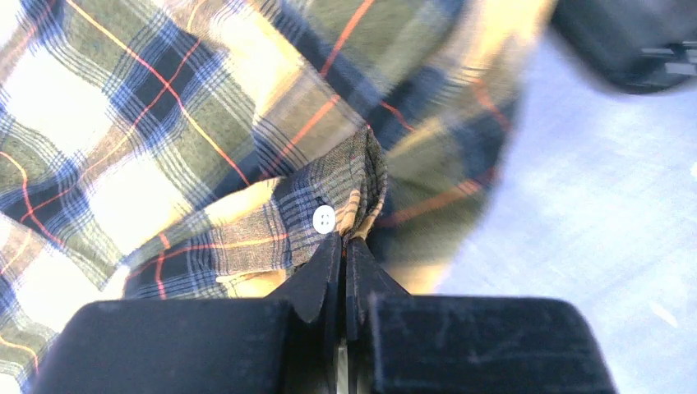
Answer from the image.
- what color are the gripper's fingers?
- the gripper's fingers are black.
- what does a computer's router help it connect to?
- a network, like the internet
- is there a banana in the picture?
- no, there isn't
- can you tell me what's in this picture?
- a black gripper is pinching a piece of plaid fabric with a button on it, above a pale surface.
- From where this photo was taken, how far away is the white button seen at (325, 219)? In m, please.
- The depth is 0.150 m.
